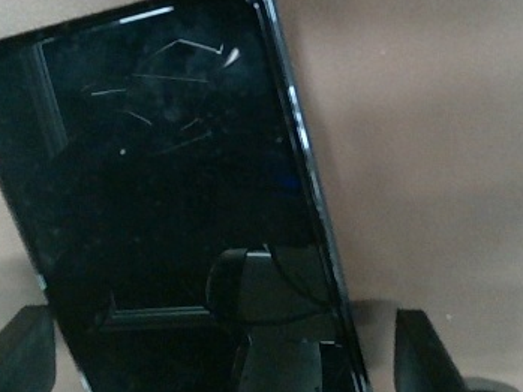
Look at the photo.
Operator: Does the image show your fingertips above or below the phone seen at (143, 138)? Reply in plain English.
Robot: The fingertips appear below the phone seen at (143, 138) in the image.
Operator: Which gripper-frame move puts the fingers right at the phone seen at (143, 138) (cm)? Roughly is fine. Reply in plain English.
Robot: Approximately 2 centimeters to the left, 6 centimeters up and 3 centimeters back.
